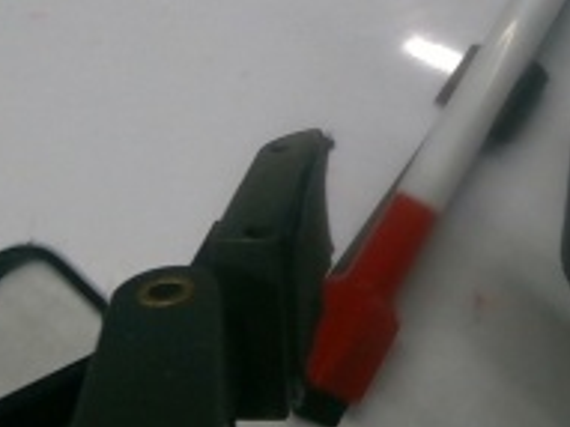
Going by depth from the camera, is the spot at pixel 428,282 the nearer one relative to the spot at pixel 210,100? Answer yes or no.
yes
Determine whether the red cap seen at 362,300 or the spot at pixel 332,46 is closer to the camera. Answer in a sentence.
The red cap seen at 362,300 is closest.
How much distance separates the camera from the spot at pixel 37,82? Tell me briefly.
Roughly 7.8 inches.
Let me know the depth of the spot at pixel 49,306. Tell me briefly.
Roughly 6.7 inches.
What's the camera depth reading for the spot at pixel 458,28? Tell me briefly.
Roughly 5.6 inches.
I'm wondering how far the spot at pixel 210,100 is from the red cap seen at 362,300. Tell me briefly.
approx 2.9 inches
